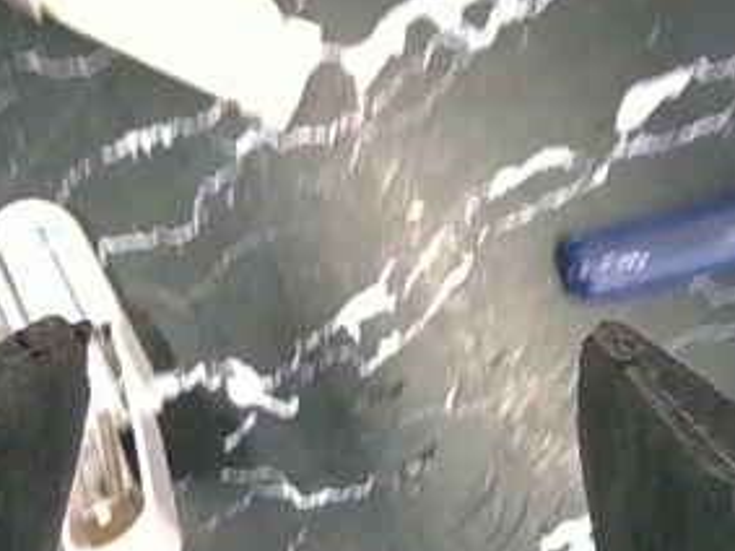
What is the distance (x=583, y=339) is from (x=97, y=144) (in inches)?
5.77

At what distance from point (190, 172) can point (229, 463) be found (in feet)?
0.266

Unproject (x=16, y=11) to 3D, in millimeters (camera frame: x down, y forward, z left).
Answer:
(-74, 311, 98)

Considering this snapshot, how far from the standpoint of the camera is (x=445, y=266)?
0.318 metres

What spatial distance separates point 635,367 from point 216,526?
214 mm

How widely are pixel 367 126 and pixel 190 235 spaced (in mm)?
58

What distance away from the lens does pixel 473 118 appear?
318 mm

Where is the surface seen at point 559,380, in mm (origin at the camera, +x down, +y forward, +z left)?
(29, 320, -54)

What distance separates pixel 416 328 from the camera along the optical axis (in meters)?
0.317

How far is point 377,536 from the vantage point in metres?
0.317

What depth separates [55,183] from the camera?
1.023 ft

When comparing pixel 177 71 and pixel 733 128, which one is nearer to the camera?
pixel 177 71

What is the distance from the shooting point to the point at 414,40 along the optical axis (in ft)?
1.041

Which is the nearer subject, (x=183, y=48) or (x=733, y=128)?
(x=183, y=48)

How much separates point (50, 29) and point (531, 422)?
6.83 inches

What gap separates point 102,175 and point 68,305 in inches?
1.58

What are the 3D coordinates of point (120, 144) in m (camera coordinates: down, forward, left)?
(-0.037, 0.313, 0.068)

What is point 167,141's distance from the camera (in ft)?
1.028

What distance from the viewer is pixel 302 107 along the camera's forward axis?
1.034ft

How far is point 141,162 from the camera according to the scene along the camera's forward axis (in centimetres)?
31.3
